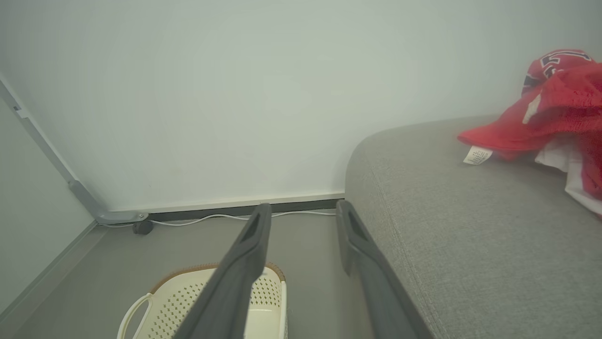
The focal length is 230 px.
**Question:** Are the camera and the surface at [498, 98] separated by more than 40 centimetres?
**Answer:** Yep

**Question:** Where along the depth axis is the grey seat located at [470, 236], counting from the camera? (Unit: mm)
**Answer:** 236 millimetres

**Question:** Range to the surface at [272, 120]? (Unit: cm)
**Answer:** 67.7 centimetres

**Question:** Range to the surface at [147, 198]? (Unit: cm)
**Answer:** 88.3 centimetres

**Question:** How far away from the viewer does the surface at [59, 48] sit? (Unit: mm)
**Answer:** 577 millimetres

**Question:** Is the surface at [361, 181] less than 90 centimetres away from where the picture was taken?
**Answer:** Yep

